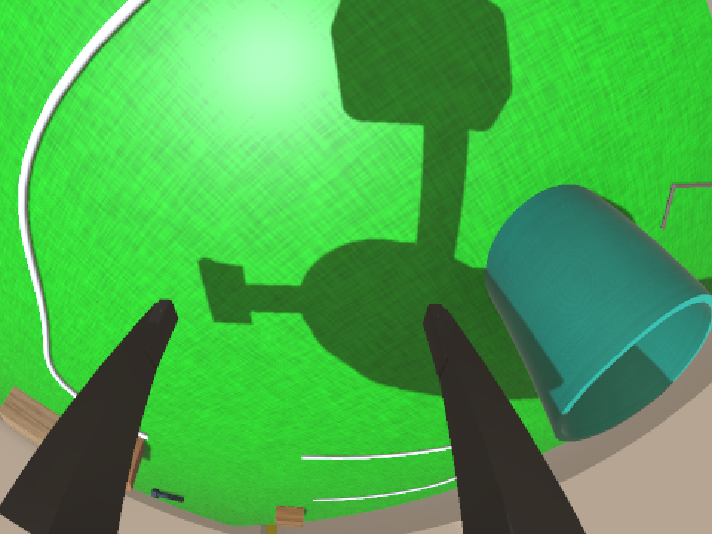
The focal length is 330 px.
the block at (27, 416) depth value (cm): 21
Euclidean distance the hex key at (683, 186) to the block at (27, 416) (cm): 62
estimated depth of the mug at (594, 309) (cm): 8
